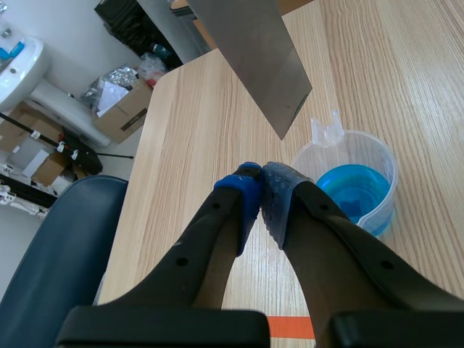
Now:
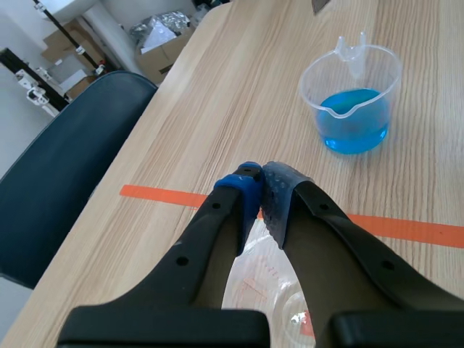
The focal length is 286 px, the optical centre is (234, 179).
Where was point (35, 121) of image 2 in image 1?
[8, 220]
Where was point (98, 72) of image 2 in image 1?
[59, 150]
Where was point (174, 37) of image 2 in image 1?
[126, 92]
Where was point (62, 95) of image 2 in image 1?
[29, 183]
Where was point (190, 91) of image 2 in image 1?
[163, 182]
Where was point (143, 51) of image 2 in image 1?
[99, 114]
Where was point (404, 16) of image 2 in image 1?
[359, 59]
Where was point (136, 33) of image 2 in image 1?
[88, 98]
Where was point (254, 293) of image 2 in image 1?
out of view
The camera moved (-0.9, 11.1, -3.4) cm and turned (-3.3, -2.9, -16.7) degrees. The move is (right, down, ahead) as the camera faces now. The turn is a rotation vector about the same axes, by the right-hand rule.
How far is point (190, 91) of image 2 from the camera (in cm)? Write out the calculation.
In image 1: (163, 182)
Lens distortion: small
With the camera's turn undone = (163, 182) rotated by (3.3, 2.9, 16.7) degrees = (182, 148)
Shift in y = 148 - 91 = 57 px
Pixels from centre = 148 - 179 = -31 px
Depth = (focal length × move down - pixels from centre × move ahead) / shift = (286 × 11.1 - (-31) × (-3.4)) / 57 = (3174.6 - 105.4) / 57 = 3069.2 / 57 = 53.8 cm
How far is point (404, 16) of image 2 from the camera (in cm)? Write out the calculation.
In image 1: (359, 59)
Lens distortion: small
With the camera's turn undone = (359, 59) rotated by (3.3, 2.9, 16.7) degrees = (413, 82)
Shift in y = 82 - 16 = 66 px
Pixels from centre = 82 - 179 = -97 px
Depth = (focal length × move down - pixels from centre × move ahead) / shift = (286 × 11.1 - (-97) × (-3.4)) / 66 = (3174.6 - 329.8) / 66 = 2844.8 / 66 = 43.1 cm
